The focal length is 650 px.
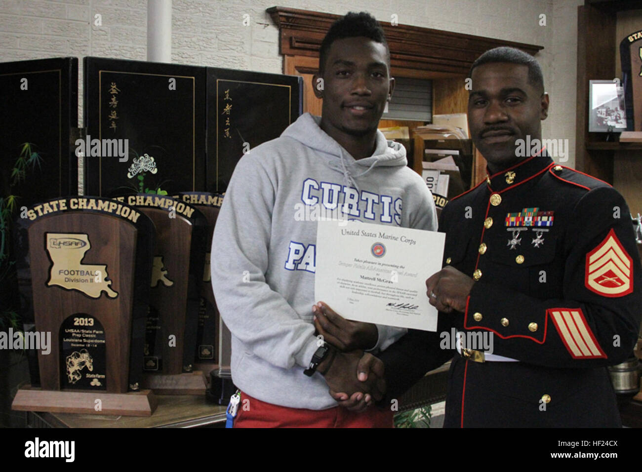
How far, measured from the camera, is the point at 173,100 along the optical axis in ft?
6.61

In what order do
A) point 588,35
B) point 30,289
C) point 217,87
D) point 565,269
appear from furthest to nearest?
point 588,35
point 217,87
point 30,289
point 565,269

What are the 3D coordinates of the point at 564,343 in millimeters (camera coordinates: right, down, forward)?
(445, 196, 1193)

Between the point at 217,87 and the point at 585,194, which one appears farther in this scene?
the point at 217,87

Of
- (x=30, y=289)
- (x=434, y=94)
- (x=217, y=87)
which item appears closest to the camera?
(x=30, y=289)

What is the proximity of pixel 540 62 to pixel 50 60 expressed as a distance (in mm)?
3648

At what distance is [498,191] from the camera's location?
1.41 meters

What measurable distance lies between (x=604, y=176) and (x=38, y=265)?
9.90ft

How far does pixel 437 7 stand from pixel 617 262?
3116 millimetres

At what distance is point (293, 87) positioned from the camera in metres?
2.22

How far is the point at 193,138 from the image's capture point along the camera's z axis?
2.06 meters

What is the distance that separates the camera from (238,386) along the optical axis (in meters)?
1.45

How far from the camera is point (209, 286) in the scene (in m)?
1.73

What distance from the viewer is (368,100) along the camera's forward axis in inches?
58.2

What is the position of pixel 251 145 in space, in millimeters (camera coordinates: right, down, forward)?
(-231, -300, 2164)

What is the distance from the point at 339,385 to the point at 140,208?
684 millimetres

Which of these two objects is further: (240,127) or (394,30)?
(394,30)

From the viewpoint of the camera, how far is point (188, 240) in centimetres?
166

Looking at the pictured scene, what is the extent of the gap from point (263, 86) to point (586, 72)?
2.13 metres

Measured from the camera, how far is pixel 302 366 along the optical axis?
1.37 metres

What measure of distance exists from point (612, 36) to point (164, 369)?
10.1 ft

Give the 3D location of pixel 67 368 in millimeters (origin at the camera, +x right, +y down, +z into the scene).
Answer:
(-610, 318, 1574)
